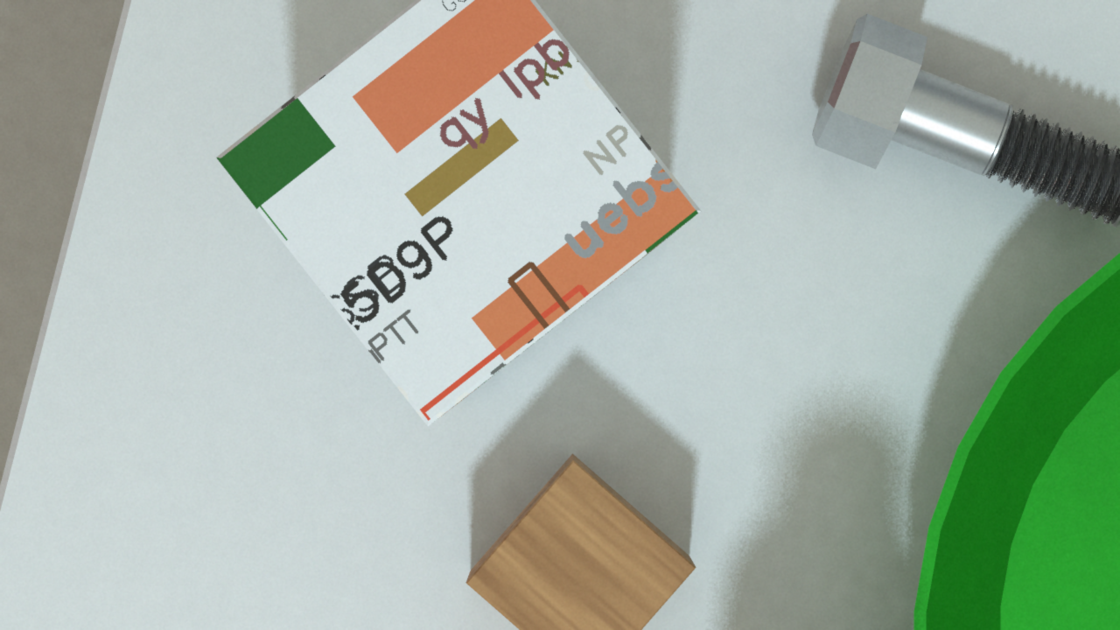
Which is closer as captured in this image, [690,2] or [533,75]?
[533,75]

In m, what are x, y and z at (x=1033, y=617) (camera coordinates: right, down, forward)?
(0.122, 0.078, 0.807)

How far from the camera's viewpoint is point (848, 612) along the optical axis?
811 mm

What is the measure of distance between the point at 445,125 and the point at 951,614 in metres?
0.23

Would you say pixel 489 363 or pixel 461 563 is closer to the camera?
pixel 489 363

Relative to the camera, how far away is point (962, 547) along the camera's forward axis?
2.559 feet

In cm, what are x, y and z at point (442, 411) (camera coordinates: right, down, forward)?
(-2.3, 1.9, 61.8)

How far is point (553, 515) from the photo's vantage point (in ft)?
2.53

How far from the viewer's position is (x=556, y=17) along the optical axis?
0.81 m

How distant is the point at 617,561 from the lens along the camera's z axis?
771 mm

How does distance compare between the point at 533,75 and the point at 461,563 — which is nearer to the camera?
the point at 533,75

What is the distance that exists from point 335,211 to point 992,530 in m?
0.24

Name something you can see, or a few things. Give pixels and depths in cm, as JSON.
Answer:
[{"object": "box", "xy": [458, 190], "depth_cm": 61.8}, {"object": "bolt", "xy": [955, 124], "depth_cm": 78.7}]

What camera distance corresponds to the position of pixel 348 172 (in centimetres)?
61.8

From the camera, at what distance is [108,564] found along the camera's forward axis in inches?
31.94

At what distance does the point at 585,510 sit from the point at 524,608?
2.8cm

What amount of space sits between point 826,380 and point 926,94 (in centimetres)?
7.9

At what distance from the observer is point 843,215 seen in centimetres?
81.2
